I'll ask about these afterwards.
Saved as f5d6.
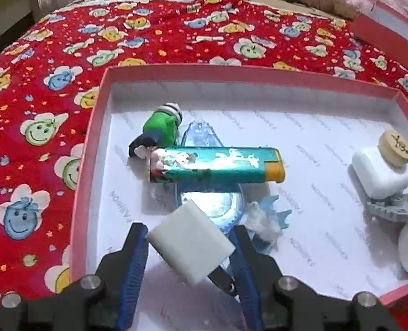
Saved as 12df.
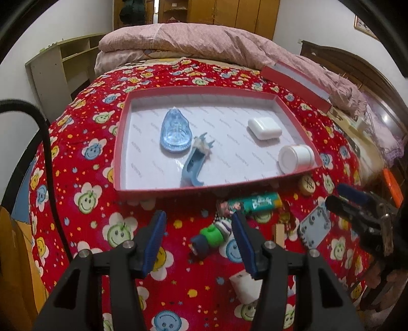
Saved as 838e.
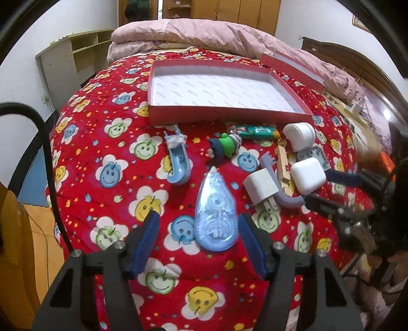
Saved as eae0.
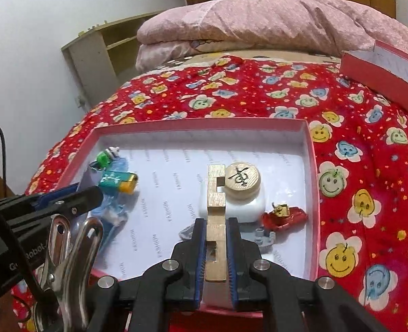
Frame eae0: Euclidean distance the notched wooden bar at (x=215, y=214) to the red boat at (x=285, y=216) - 0.062 m
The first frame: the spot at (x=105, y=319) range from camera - 0.062 m
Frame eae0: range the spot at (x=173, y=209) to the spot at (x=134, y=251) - 0.056 m
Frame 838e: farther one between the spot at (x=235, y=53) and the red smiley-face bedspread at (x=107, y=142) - The spot at (x=235, y=53)
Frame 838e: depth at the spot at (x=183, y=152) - 0.171 m
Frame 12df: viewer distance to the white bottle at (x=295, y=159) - 0.177 m
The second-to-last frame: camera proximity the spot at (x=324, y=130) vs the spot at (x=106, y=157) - The spot at (x=106, y=157)
